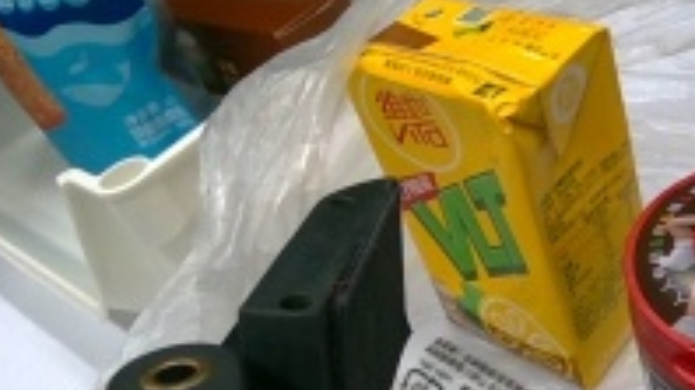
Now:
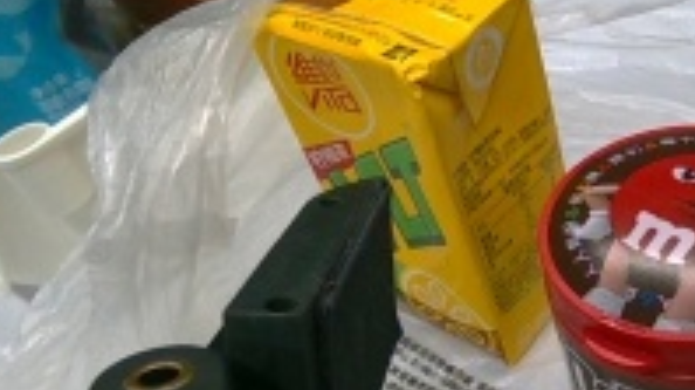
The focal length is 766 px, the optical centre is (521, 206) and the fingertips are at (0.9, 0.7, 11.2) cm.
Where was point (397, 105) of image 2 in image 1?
[485, 140]
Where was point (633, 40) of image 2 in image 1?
out of view
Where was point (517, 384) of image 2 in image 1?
out of view
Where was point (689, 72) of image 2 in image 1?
out of view
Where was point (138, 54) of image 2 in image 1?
[244, 94]
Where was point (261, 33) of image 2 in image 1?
[354, 72]
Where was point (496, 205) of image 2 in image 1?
[577, 235]
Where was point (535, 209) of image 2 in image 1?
[614, 238]
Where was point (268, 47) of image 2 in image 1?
[359, 85]
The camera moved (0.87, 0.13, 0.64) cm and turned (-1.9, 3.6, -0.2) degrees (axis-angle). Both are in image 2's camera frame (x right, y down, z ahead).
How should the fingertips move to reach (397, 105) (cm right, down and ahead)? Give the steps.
Same point in image 1: (485, 140)
Lens distortion: small
With the camera's turn undone = (485, 140) rotated by (1.9, -3.6, 0.2) degrees = (437, 114)
Shift in x = 437 - 397 = 40 px
Pixels from centre = 437 - 521 = -84 px
Depth = (focal length × move right - pixels from centre × move ahead) / shift = (766 × 0.87 - (-84) × 0.64) / 40 = (666.42 - (-53.76)) / 40 = 720.18 / 40 = 18.0 cm
Right of the camera = (x - centre x) × depth / focal length = (397 - 521) × 18.0 / 766 = -2.9 cm
Down from the camera = (y - centre y) × depth / focal length = (105 - 206) × 18.0 / 766 = -2.4 cm
Offset = (right, down, depth) - fingertips = (-2.9, -2.4, 18.0) - (0.9, 0.7, 11.2) = (-3.8, -3.1, 6.8) cm
If I closed now, would that point be between the fingertips? no
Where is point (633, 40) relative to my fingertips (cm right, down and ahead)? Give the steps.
Same point in image 1: out of view, so can't triangulate
Estimated depth ≈ 26.9 cm
Right of the camera = (x - centre x) × depth / focal length = (633 - 521) × 26.9 / 766 = 3.9 cm
Down from the camera = (y - centre y) × depth / focal length = (40 - 206) × 26.9 / 766 = -5.8 cm
Offset = (right, down, depth) - fingertips = (3.9, -5.8, 26.9) - (0.9, 0.7, 11.2) = (3.0, -6.5, 15.7) cm
If I closed now, would that point be between the fingertips? no
